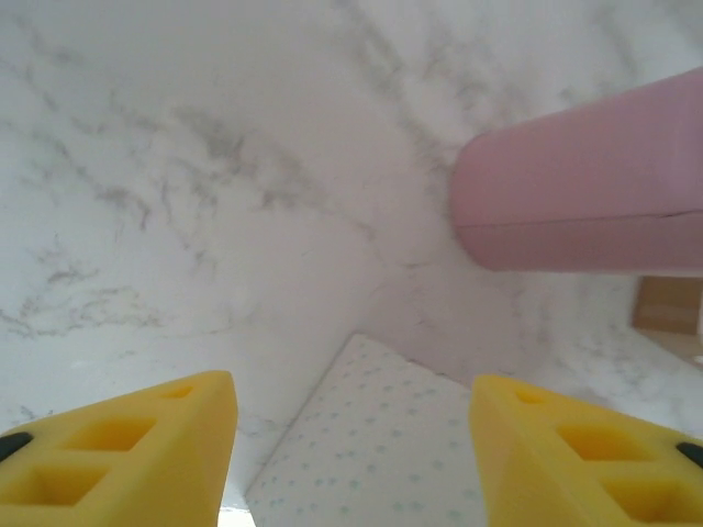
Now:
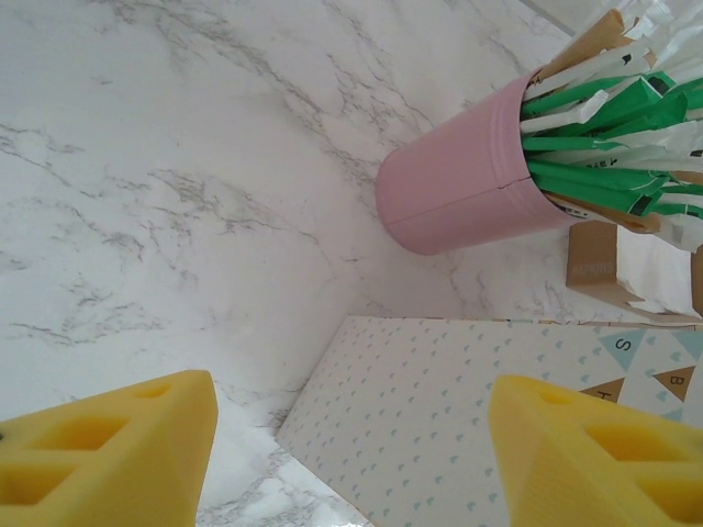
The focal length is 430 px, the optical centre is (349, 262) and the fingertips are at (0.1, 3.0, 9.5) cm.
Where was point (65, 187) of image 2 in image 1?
[50, 110]
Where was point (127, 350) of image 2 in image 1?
[109, 351]
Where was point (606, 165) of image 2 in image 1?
out of view
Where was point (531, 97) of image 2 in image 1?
out of view
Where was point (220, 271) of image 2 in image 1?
[247, 259]
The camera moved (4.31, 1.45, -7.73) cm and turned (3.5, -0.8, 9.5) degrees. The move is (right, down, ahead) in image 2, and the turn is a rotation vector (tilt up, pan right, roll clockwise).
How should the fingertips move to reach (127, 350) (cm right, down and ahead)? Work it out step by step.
Match in image 1: (109, 351)
Lens distortion: small
Corrected for the turn = (109, 351) rotated by (-3.5, 0.8, -9.5) degrees = (133, 416)
Shift in y = 416 - 350 = 66 px
Pixels from centre = 416 - 262 = 154 px
Depth = (focal length * move down - pixels from centre * move ahead) / shift = (430 * 1.45 - 154 * (-7.73)) / 66 = (623.5 - (-1190.42)) / 66 = 1813.92 / 66 = 27.5 cm
Right of the camera: about -14.4 cm
Down from the camera: about 5.7 cm
From the fingertips = (right, down, depth) - fingertips = (-14.4, 5.7, 27.5) - (0.1, 3.0, 9.5) = (-14.5, 2.7, 18.0) cm
Between the fingers? no
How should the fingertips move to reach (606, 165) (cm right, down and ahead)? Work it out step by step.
Match in image 1: out of view, so can't triangulate
Estimated depth: about 22.9 cm
Right of the camera: about 13.9 cm
Down from the camera: about -5.3 cm
From the fingertips = (right, down, depth) - fingertips = (13.9, -5.3, 22.9) - (0.1, 3.0, 9.5) = (13.8, -8.3, 13.4) cm
Between the fingers? no
